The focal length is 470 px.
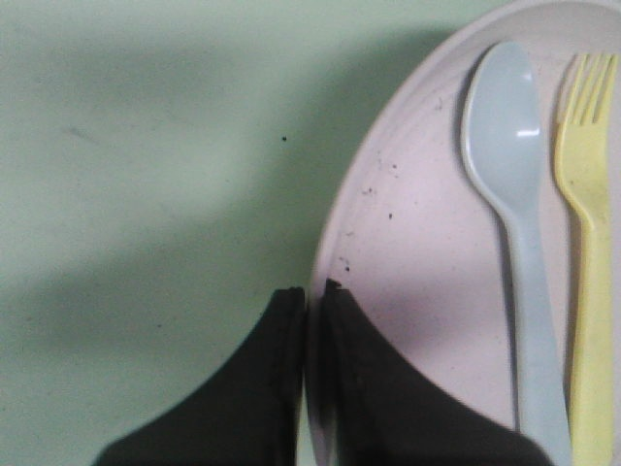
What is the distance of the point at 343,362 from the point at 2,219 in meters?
0.12

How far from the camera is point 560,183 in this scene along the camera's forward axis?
0.640 feet

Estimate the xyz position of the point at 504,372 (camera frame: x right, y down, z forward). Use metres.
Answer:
(0.074, 0.062, 0.185)

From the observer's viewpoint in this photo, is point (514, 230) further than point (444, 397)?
Yes

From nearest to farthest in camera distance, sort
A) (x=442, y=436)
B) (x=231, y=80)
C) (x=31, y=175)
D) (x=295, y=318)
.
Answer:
(x=442, y=436) → (x=295, y=318) → (x=31, y=175) → (x=231, y=80)

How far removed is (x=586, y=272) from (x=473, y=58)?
102 millimetres

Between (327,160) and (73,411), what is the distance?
12.3cm

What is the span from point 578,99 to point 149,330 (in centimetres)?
18.5

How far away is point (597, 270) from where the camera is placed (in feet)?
0.65

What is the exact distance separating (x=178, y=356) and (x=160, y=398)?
14 mm

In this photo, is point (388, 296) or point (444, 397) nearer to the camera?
point (444, 397)

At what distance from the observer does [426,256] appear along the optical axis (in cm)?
16.6

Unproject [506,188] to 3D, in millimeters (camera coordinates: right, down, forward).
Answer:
(73, -9, 179)

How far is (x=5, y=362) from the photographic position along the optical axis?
5.74 inches

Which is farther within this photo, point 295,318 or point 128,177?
point 128,177

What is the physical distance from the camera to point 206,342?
0.548ft

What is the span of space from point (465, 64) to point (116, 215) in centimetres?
13.2

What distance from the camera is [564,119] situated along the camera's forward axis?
19.3cm

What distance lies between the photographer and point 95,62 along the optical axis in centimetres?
16.6

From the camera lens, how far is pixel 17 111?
0.510ft

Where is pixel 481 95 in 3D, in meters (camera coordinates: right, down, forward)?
(0.061, -0.042, 0.172)

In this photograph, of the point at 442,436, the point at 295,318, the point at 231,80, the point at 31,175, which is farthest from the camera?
the point at 231,80

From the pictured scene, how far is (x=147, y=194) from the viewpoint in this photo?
16.6 centimetres
